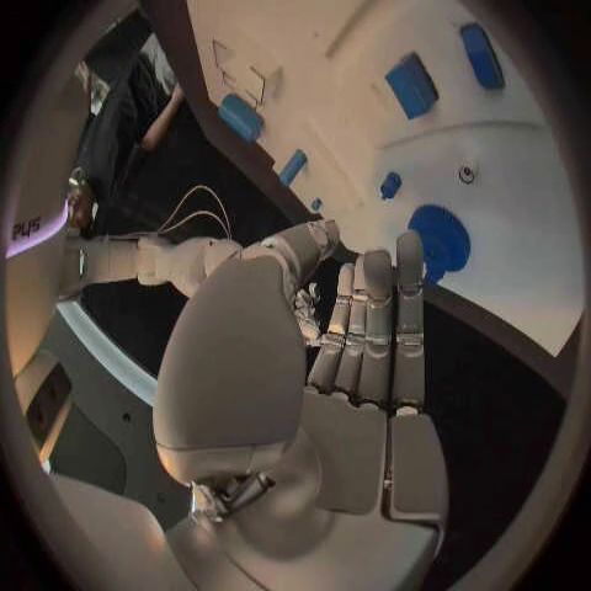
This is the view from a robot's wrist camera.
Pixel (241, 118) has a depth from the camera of 16.7 cm.
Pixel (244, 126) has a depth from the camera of 17.3 cm.
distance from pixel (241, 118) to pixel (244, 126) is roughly 0.9 cm
